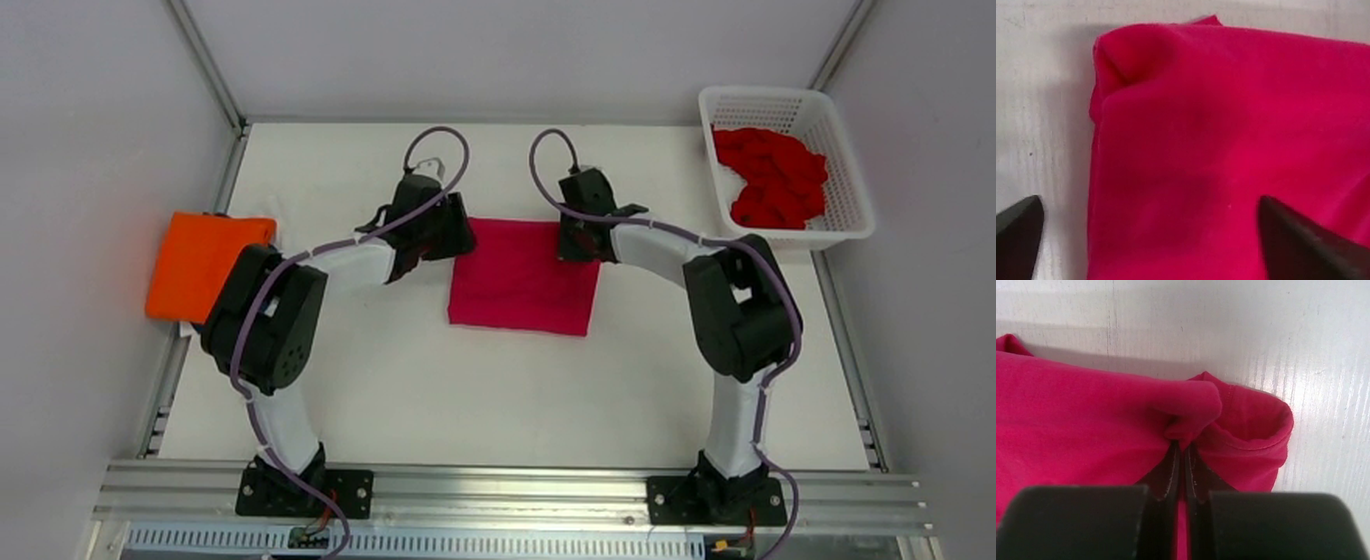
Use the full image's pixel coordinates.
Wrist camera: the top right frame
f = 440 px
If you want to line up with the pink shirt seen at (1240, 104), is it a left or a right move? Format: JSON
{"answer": "right"}

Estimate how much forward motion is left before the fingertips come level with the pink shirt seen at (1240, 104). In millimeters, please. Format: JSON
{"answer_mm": 32}

